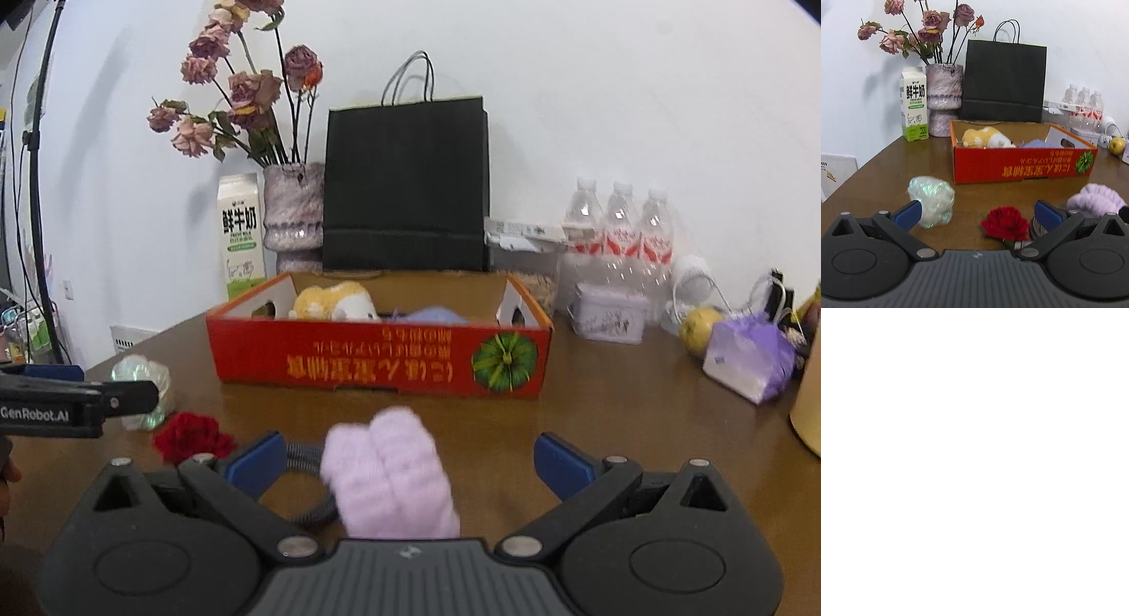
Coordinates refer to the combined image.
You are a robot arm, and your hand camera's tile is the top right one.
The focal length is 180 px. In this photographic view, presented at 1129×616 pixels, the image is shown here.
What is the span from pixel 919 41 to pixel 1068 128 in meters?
0.60

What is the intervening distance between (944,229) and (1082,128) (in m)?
0.62

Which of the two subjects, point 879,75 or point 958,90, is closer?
point 958,90

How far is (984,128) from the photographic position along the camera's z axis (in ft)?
1.53

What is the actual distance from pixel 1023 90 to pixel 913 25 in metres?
0.50

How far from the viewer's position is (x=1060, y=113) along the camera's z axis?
51.6cm

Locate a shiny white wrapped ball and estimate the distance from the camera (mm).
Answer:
(932, 201), 199 mm

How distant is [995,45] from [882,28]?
489mm

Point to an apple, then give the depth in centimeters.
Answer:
(1117, 143), 48.1 centimeters

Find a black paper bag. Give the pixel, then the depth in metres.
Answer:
[1004,81], 0.503 metres

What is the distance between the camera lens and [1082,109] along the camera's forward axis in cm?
56.4

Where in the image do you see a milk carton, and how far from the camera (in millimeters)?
(913,107), 494 millimeters

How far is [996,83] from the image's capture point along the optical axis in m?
0.51

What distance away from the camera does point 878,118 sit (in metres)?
0.67

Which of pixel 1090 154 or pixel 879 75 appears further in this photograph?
pixel 879 75

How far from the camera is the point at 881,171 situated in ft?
1.13

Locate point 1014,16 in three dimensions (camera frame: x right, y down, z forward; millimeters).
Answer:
(146, -517, 501)

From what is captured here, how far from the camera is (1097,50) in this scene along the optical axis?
20.14 inches

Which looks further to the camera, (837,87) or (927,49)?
(837,87)

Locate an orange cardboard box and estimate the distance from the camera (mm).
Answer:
[1023,166], 316 mm

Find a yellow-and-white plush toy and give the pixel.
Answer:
(986, 140)

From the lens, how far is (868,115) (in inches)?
26.35

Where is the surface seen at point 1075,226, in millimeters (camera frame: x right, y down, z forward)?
(51, 37, 74)
